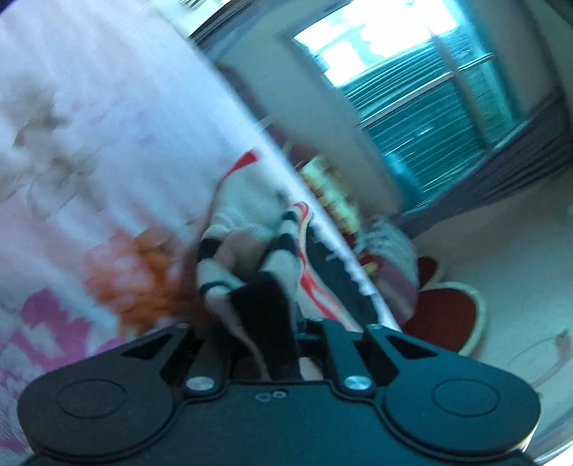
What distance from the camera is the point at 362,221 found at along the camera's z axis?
1.789 meters

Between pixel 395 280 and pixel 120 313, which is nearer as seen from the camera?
pixel 120 313

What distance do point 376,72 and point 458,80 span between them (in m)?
0.642

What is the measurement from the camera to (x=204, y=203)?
0.637 ft

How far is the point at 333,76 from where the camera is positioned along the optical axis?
1.566 meters

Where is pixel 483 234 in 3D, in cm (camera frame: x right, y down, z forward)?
(164.2, -7.9, 173.5)

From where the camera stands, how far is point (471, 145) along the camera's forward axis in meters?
1.634

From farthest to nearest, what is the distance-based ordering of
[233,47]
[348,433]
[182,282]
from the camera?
1. [233,47]
2. [182,282]
3. [348,433]

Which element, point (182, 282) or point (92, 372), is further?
point (182, 282)

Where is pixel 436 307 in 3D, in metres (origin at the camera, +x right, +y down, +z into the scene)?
(1.038, 0.426, 1.563)

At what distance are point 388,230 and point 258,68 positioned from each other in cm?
134.9

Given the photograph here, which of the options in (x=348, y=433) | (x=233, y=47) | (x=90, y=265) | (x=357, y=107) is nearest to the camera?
(x=348, y=433)

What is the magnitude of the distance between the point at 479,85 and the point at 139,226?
2.293 m

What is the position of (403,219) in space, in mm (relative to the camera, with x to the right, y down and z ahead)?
(919, -184, 1880)

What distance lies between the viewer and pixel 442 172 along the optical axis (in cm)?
179.3

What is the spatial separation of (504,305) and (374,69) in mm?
1788

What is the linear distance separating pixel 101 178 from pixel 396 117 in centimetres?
195.9

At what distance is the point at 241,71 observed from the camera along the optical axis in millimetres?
1447

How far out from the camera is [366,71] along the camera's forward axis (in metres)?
1.512

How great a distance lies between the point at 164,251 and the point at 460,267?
212.6 centimetres

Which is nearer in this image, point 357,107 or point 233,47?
point 233,47

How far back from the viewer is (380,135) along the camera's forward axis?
1702 mm

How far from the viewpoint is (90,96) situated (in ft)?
0.418
